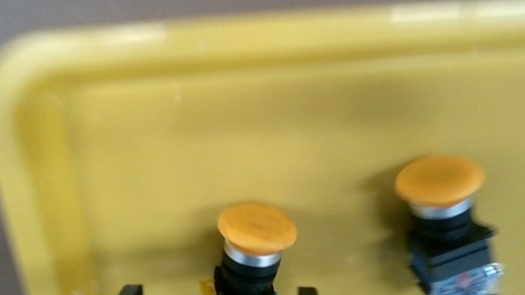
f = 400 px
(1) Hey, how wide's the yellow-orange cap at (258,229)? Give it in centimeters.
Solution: 3.7 centimeters
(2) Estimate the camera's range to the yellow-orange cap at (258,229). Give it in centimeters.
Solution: 19.1 centimeters
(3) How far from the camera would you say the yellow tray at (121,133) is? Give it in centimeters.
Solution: 19.0 centimeters
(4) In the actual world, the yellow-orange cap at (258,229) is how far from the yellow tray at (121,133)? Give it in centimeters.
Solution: 8.0 centimeters
